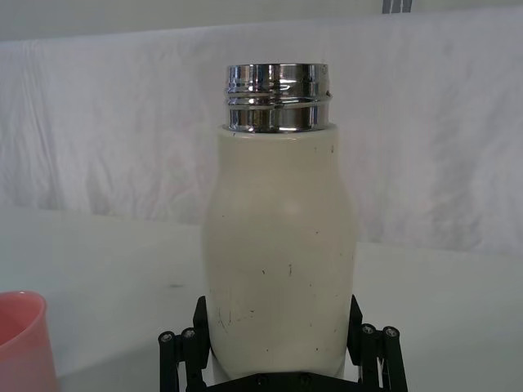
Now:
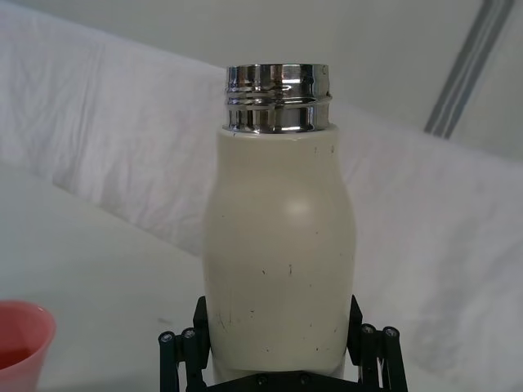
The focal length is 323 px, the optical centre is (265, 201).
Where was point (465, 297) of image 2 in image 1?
[470, 168]
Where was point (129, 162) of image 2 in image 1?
[101, 160]
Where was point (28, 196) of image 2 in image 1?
[15, 224]
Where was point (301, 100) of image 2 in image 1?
moved
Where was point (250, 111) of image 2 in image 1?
moved
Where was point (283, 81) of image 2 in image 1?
moved
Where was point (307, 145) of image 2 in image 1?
moved
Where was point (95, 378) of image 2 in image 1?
[115, 349]
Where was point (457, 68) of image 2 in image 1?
out of view
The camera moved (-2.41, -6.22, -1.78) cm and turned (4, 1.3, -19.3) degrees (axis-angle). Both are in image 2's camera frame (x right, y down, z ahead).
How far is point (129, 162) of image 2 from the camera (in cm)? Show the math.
In image 1: (101, 160)
Lens distortion: small
Without the rotation = (101, 160) rotated by (-4, -1.3, 19.3) degrees = (113, 129)
Disparity in y = 129 − 162 = -33 px
Pixels from centre = 129 − 201 = -72 px
Depth = (focal length × move down − pixels from centre × move ahead) ÷ disparity = (323 × (-6.22) − (-72) × (-1.78)) ÷ (-33) = (-2009.06 − 128.16) ÷ (-33) = -2137.22 ÷ (-33) = 64.8 cm
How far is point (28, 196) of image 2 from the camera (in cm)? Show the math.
In image 1: (15, 224)
Lens distortion: small
Without the rotation = (15, 224) rotated by (-4, -1.3, 19.3) degrees = (6, 160)
Disparity in y = 160 − 196 = -36 px
Pixels from centre = 160 − 201 = -41 px
Depth = (focal length × move down − pixels from centre × move ahead) ÷ disparity = (323 × (-6.22) − (-41) × (-1.78)) ÷ (-36) = (-2009.06 − 72.98) ÷ (-36) = -2082.04 ÷ (-36) = 57.8 cm
